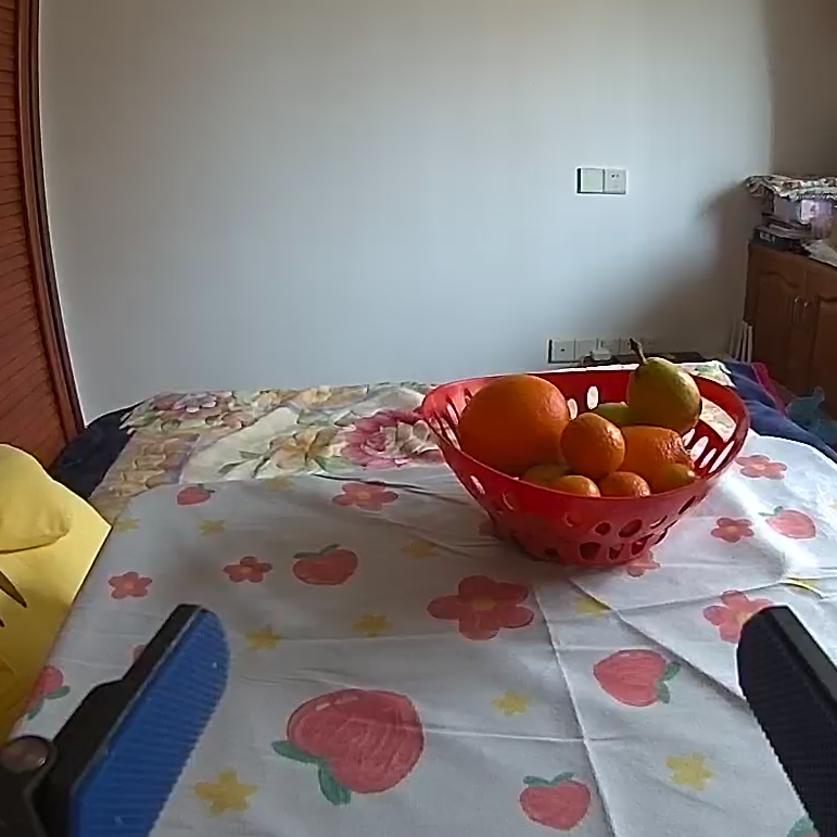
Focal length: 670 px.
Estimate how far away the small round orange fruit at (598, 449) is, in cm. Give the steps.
Physical size ≈ 4.6 cm
Endpoints: (562, 431), (621, 461)
Size in the image = √((621 - 562)² + (461 - 431)²) = 66 px
Depth = focal length · physical size / size in the image = 670 · 4.6 / 66 = 46.7 cm
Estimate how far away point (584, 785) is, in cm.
30.0
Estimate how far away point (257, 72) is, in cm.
181.1
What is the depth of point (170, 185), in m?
1.914
